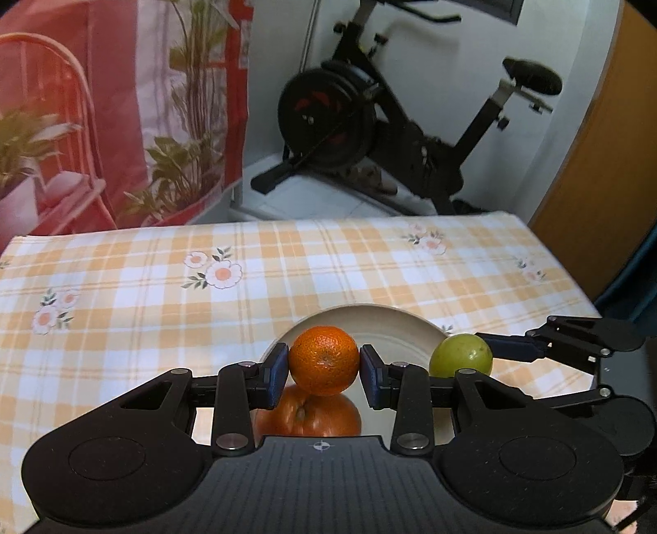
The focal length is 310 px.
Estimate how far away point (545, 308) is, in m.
0.346
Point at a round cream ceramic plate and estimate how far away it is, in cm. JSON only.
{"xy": [400, 336], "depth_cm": 27.2}
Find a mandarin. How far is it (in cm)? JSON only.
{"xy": [322, 360], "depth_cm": 13.9}
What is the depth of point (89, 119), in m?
0.364
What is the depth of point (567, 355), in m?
0.158
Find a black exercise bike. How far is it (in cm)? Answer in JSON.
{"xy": [329, 125], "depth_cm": 115.1}
